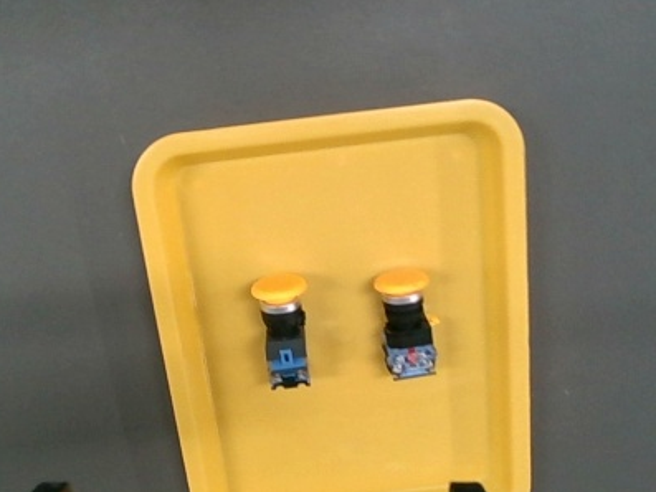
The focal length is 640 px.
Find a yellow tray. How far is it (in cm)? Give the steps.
Pixel: (336, 198)
Edge pixels: (161, 350), (526, 308)
Span in the image = √((526 - 161)² + (350 - 308)²) = 367 px
Actual span ≈ 26.7 cm
Distance = focal length × actual span / span in the image = 640 × 26.7 / 367 = 46.6 cm
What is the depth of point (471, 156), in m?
0.459
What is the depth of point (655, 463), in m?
0.530
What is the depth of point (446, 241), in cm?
47.7
